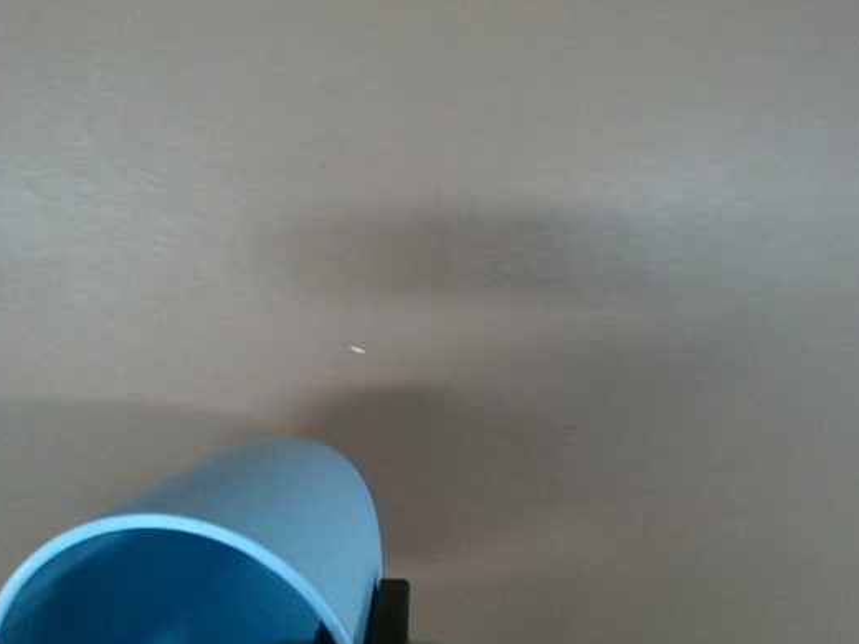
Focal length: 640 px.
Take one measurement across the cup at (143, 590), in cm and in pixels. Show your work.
Real size ≈ 7.1 cm
Edge pixels: (12, 573), (368, 620)
Size in pixels = √((368 - 12)² + (620 - 573)²) = 359 px
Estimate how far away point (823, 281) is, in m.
0.277
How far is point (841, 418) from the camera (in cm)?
29.5
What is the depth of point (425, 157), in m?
0.241
